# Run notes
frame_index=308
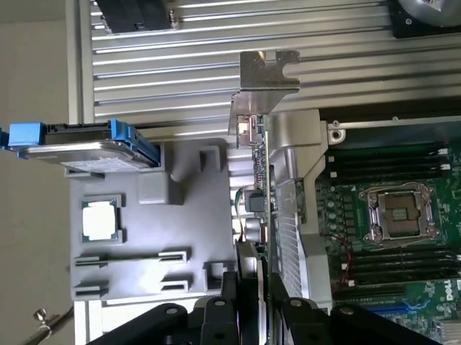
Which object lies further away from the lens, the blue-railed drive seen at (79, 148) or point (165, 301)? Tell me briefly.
That would be point (165, 301).

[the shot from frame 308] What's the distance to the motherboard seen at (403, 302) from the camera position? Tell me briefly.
Roughly 14.0 in from the viewpoint.

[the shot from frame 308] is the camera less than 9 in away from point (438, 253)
No.

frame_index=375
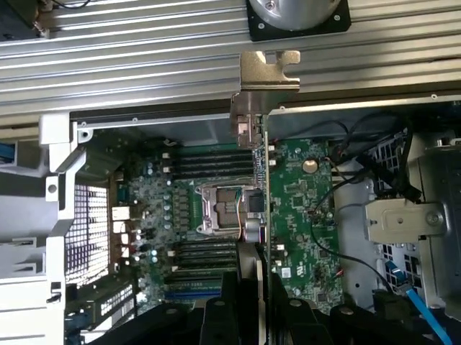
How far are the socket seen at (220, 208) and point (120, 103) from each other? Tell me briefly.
Looks like 9.1 in.

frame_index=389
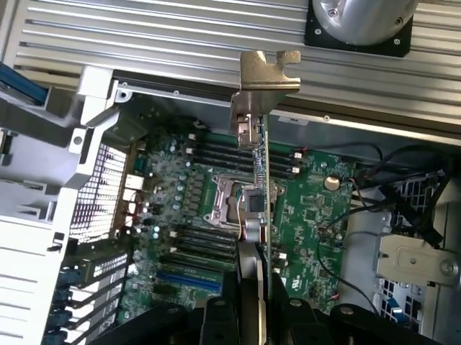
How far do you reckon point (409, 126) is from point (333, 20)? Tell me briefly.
Straight line: 9.6 in.

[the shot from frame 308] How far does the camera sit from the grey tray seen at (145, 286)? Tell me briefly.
Estimated at 14.5 in.

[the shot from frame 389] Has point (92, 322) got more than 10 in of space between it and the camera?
Yes.

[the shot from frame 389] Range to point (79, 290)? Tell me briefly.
Approximately 11.2 in.

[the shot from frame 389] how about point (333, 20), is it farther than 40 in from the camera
No.

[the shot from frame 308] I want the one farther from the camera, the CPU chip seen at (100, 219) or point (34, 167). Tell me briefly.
It would be point (34, 167).

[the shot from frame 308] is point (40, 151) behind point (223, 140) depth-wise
No.

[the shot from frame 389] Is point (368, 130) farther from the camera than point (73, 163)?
No.

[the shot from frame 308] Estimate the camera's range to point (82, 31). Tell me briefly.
I'd say 16.7 in.

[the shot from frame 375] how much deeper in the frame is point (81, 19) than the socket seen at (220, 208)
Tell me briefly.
Looks like 2.6 in.

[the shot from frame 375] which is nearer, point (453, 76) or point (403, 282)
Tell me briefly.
That would be point (403, 282).

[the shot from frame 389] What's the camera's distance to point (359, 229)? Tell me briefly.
The camera is 15.4 in from point (359, 229).

